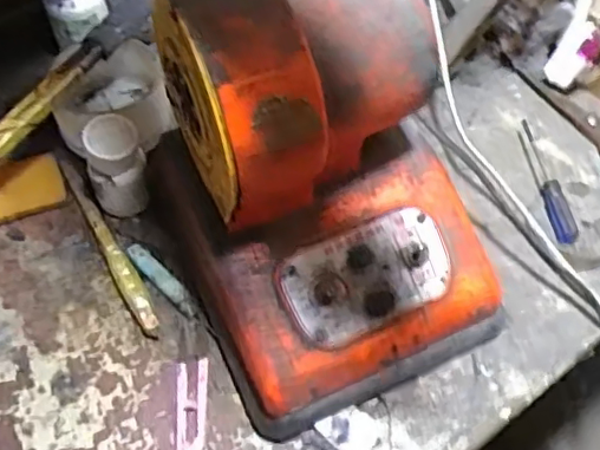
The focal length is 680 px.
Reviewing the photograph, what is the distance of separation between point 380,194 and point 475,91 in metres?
0.221

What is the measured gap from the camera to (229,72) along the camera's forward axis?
1.116 feet

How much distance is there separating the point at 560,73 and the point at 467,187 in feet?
0.473

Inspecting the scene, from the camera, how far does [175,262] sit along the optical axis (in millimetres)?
538

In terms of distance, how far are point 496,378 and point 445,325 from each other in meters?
0.061

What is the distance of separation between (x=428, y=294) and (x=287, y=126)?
163 mm

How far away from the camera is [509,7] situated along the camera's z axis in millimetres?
607

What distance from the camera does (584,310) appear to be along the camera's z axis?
50.7 cm

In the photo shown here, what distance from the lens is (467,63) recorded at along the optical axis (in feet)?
2.083

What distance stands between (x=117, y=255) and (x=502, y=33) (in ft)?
1.348

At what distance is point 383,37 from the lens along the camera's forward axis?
1.232ft

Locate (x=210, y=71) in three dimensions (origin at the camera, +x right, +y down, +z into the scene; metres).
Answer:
(-0.044, -0.075, 0.335)

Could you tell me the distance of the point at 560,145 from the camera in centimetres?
59.5

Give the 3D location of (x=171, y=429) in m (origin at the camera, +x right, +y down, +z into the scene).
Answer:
(-0.084, 0.135, 0.467)

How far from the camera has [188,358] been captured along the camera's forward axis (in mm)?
493

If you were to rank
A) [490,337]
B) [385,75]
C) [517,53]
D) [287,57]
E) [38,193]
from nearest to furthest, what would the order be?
[287,57]
[385,75]
[490,337]
[38,193]
[517,53]

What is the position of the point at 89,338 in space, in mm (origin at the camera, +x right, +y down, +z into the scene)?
(-149, 80, 501)

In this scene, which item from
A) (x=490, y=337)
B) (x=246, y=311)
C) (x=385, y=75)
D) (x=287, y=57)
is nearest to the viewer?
(x=287, y=57)

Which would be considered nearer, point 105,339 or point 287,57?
point 287,57

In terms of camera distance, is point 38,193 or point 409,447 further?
point 38,193

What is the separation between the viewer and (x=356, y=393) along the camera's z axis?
463 mm

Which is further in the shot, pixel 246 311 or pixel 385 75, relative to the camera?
pixel 246 311

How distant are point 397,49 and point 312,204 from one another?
0.122 meters
